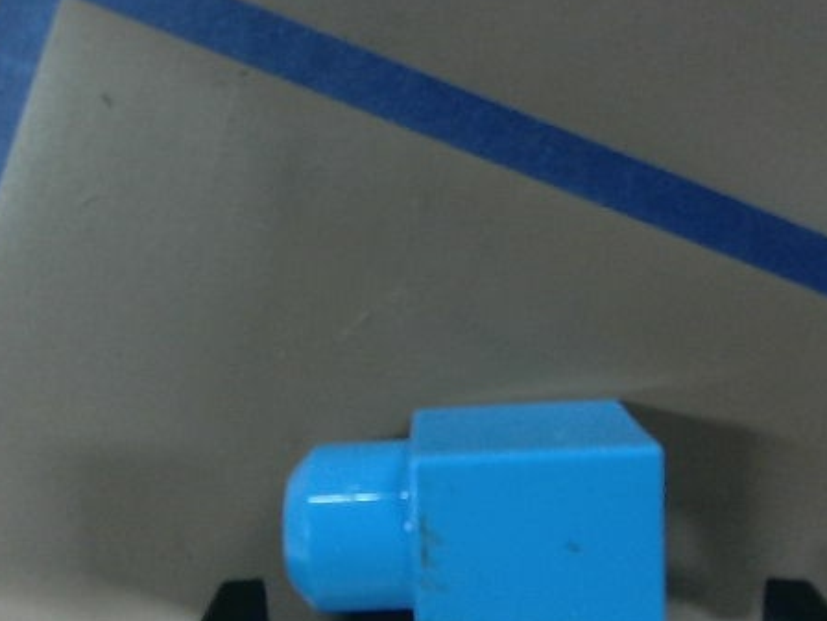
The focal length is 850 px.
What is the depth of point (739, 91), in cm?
15.0
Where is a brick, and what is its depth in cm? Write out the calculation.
Position in the image: (506, 568)
Edge pixels: (287, 567), (665, 567)
Size in the image = 665 - 287 = 378 px
True size ~ 5.5 cm
Depth = focal length * true size / size in the image = 850 * 5.5 / 378 = 12.4 cm
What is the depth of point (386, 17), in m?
0.146
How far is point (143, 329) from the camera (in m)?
0.150
